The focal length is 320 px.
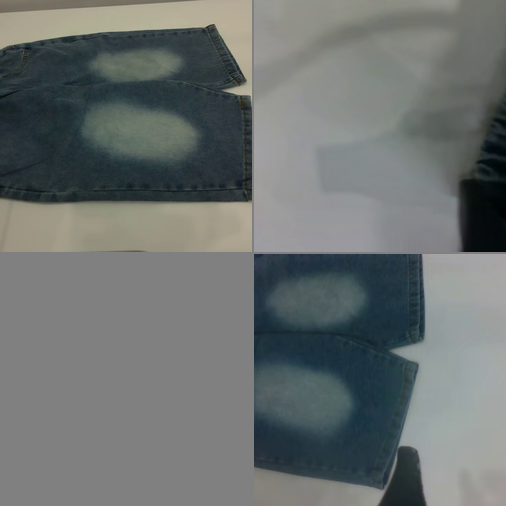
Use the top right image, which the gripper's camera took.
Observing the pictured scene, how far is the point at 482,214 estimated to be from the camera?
97mm

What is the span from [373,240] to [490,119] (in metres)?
0.07

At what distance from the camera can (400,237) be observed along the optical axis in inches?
5.40

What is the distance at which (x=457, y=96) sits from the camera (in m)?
0.12

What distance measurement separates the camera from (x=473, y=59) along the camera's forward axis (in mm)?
110

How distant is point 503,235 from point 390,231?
0.196ft

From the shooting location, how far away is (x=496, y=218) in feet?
0.31

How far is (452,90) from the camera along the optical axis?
11.4 cm

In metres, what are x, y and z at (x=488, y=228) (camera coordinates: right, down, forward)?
(0.031, 0.029, 0.090)

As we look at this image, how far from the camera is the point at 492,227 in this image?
9.0cm

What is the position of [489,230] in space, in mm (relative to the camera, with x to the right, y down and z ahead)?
(31, 29, 88)

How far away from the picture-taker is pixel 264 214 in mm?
141

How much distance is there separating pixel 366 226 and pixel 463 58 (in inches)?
3.13

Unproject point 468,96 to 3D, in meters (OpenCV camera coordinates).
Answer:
(0.032, -0.011, 0.114)

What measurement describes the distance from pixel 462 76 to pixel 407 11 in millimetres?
29

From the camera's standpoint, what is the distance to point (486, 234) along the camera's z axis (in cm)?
8.6
